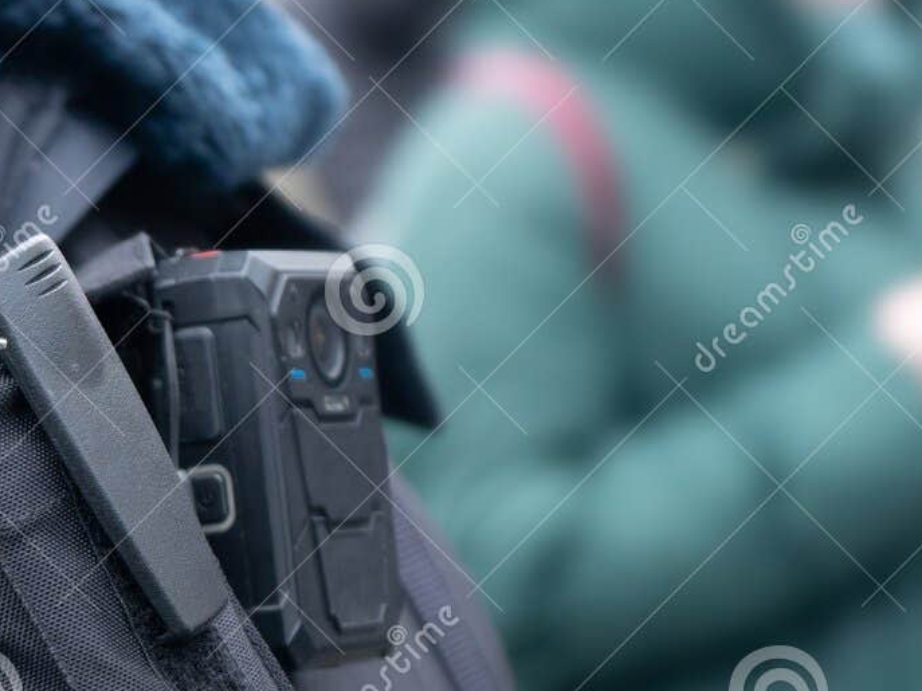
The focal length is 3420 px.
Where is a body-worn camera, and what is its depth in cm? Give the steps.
Position in the image: (282, 440)
Edges: (235, 251), (338, 659)
Apparent size = sqrt((338 - 235)^2 + (659 - 251)^2) = 421 px
True size: about 9.4 cm
Distance from the camera = focal length * true size / apparent size = 3420 * 9.4 / 421 = 76.4 cm
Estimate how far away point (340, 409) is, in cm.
78.7
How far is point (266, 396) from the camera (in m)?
0.761
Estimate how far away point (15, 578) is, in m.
0.699
